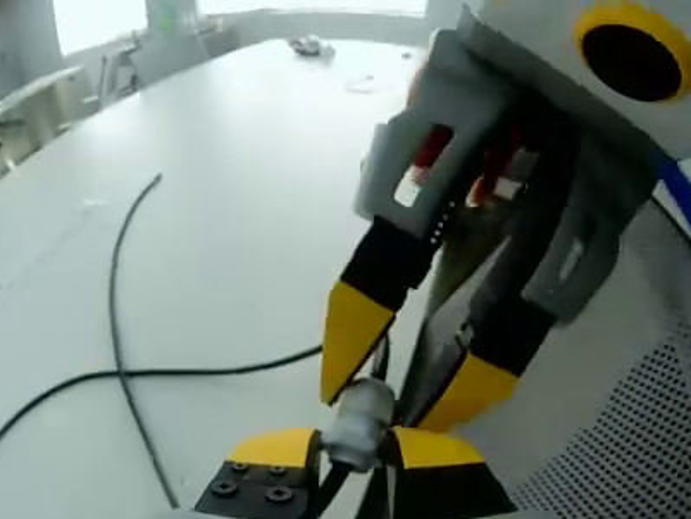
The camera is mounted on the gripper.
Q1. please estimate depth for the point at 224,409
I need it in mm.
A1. 289 millimeters.

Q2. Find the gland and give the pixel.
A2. 350,419

